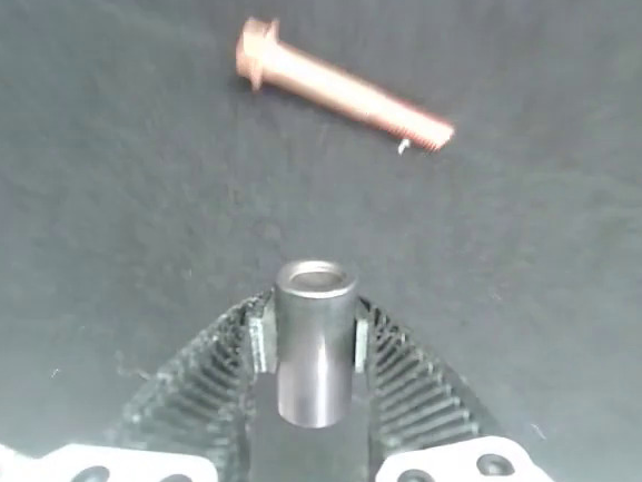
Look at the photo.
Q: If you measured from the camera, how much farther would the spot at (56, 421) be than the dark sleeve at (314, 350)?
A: It's 12.4 cm deeper.
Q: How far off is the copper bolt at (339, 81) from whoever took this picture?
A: Its depth is about 17.5 cm.
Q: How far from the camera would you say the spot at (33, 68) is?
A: 19.1 cm, roughly.
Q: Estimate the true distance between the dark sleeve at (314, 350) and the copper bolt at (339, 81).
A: They're about 9.8 cm apart.
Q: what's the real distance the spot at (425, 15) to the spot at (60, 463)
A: My estimate is 16.7 cm.
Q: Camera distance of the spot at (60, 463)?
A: The camera is 7.6 cm from the spot at (60, 463).
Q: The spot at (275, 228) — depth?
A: About 20.6 cm from the camera.
